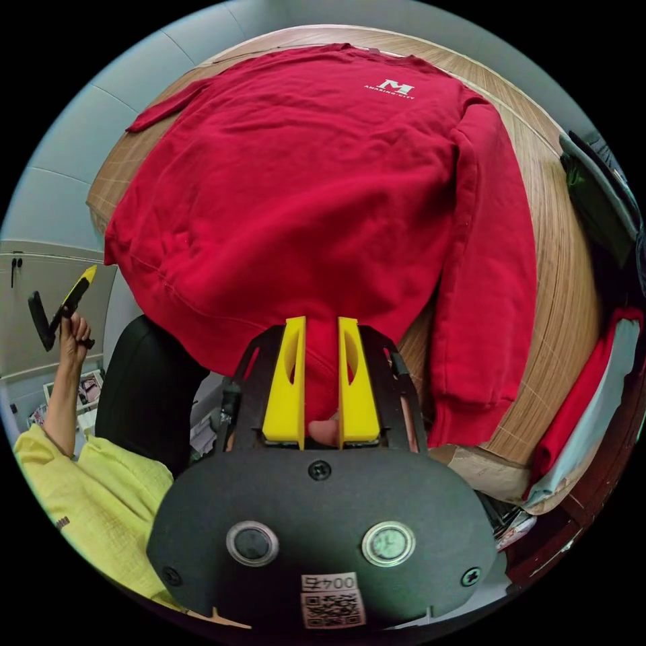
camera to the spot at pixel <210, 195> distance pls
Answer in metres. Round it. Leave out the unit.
0.18

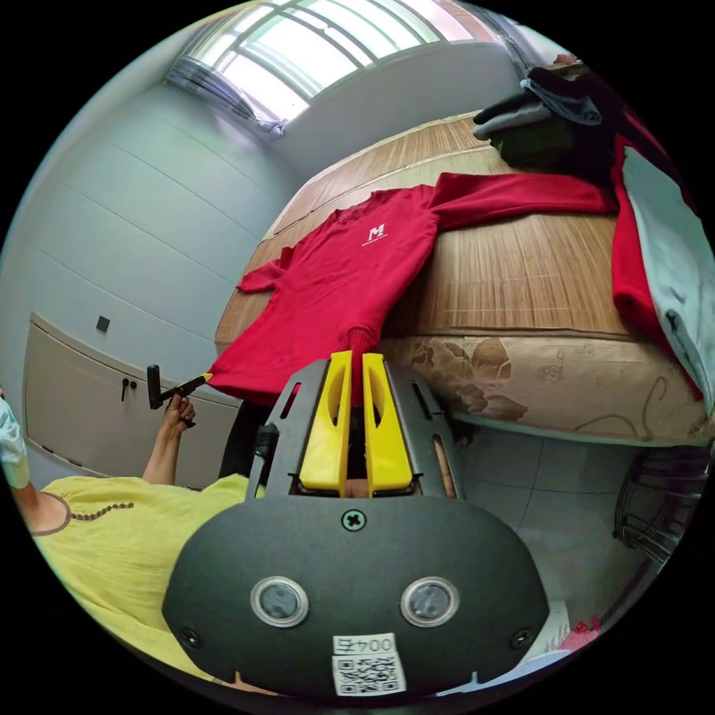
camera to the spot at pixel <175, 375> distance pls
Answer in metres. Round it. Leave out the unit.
1.47

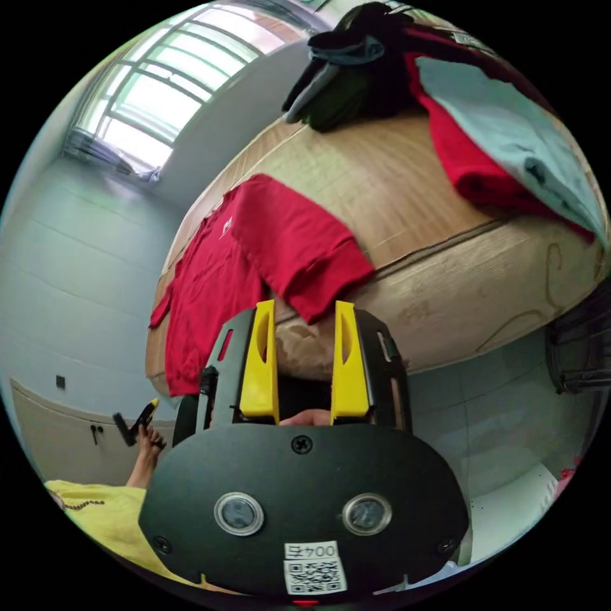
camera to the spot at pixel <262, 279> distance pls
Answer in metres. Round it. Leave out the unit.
0.35

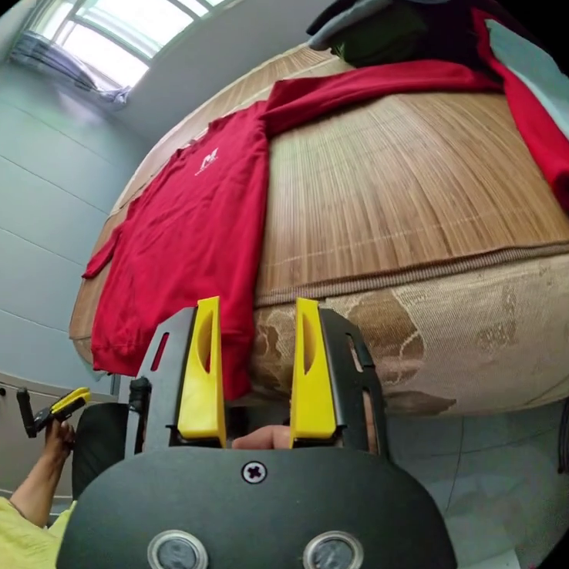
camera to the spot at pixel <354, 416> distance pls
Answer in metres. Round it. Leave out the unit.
0.06

